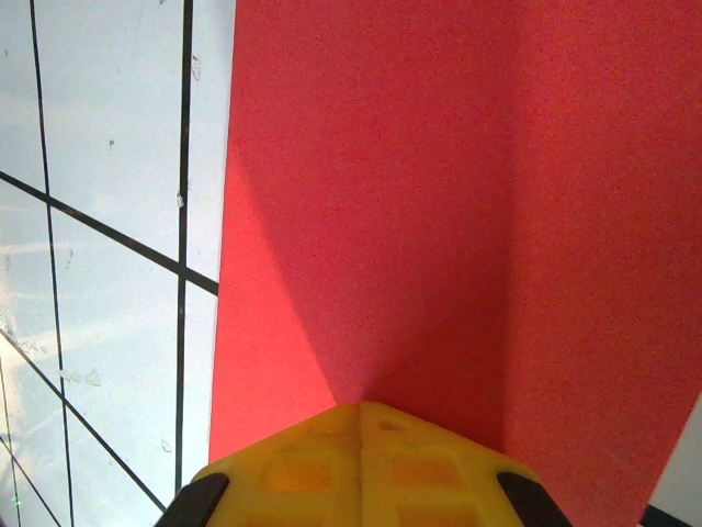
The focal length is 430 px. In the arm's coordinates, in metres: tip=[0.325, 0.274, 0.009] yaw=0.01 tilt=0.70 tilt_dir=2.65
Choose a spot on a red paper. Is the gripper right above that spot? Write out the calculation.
Red paper: at (439, 198)
Where the gripper would land: (364, 424)
Error right in the picture: about 0.018 m
Error up in the picture: about 0.048 m
Picture right, in the arm's axes = (cos(yaw), sin(yaw)) = (cos(0.01), sin(0.01)) = (1.000, 0.010)
Picture up, in the arm's axes = (-sin(yaw), cos(yaw)) = (-0.010, 1.000)
Move = error right * picture right + error up * picture up = 0.018 * (1.000, 0.010) + 0.048 * (-0.010, 1.000) = (0.018, 0.048) m
New position = tip + move = (0.325, 0.274) + (0.018, 0.048) = (0.343, 0.322) m
Length of the move = sqrt(0.018^2 + 0.048^2) = 0.051 m
Lined up (within 0.02 m)? 0.051 >= 0.02, so no
